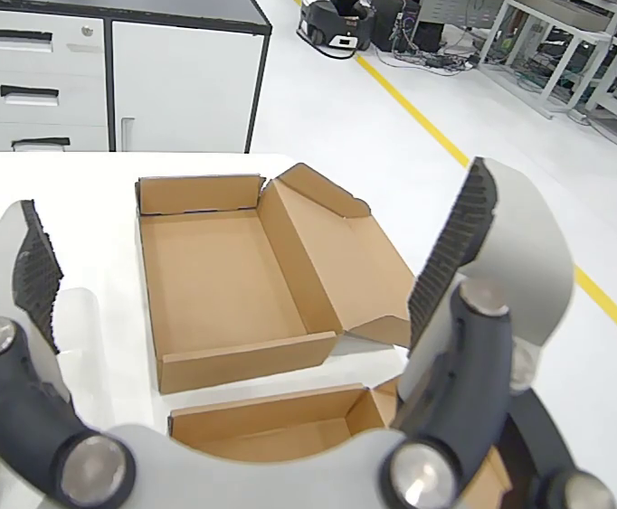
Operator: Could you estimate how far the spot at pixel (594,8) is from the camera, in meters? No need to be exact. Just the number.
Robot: 3.65
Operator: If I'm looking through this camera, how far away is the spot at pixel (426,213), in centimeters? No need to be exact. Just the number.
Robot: 211
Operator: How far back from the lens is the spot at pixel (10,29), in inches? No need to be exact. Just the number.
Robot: 31
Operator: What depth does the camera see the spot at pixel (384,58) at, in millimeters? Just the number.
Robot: 3542
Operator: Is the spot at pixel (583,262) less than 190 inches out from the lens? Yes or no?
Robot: yes
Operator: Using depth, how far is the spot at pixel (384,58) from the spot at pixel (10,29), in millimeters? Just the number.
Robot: 3244
